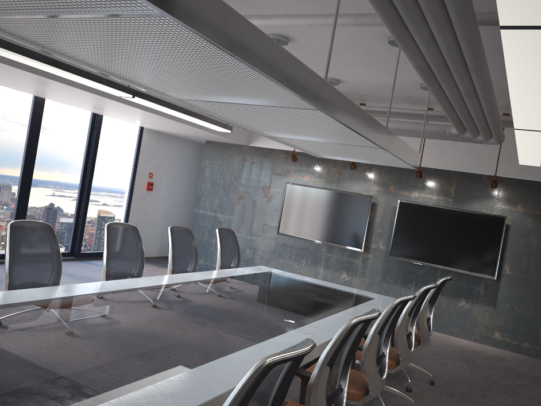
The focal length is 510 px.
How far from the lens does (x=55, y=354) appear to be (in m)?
2.46

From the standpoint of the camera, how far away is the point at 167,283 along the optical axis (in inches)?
178

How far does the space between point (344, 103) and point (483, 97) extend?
1.39 m

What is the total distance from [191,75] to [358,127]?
5.08ft

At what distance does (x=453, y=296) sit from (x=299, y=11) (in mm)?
5244

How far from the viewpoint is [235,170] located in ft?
32.2

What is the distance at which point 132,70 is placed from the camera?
3249 mm

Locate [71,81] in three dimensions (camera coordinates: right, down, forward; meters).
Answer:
(-2.32, -1.41, 5.96)

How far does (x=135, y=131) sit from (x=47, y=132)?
191 cm

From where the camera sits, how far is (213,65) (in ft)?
9.02

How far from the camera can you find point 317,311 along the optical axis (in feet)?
14.5

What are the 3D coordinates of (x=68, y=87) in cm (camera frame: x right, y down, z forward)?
(-240, -138, 605)

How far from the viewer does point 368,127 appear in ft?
14.2

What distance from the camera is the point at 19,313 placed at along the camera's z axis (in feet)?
9.80

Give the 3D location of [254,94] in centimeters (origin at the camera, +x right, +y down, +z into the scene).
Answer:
(-11, -72, 336)

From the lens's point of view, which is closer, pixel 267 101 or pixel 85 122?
pixel 267 101

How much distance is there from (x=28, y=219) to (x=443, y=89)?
21.3 feet

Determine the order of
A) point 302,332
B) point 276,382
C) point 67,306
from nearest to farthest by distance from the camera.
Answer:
point 276,382 → point 67,306 → point 302,332

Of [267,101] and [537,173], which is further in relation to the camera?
[537,173]

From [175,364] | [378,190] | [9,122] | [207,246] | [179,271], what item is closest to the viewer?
[175,364]

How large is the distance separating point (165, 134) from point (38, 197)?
9.98 feet

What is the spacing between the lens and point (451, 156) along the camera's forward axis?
8.01m

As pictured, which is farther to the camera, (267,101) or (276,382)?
(267,101)
